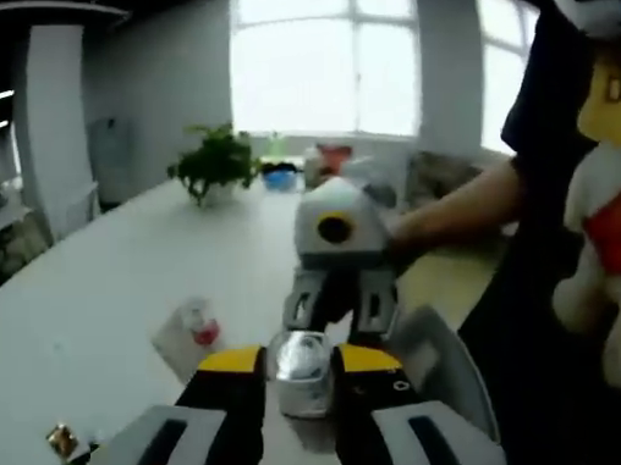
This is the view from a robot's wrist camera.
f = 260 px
> Camera distance of point (417,314)?
0.33 m
> I'd like to know the distance between point (252,200) and point (417,314).
0.92 m
> Which one is less deep in the scene, point (187,134) or point (368,60)?
point (368,60)
> Say the depth of point (252,200).
1.11 m
> What is the Euclidean distance between point (417,155) and point (410,181)?
0.25 m
> In this picture, how far from the camera is point (410,181)?
2.26 m
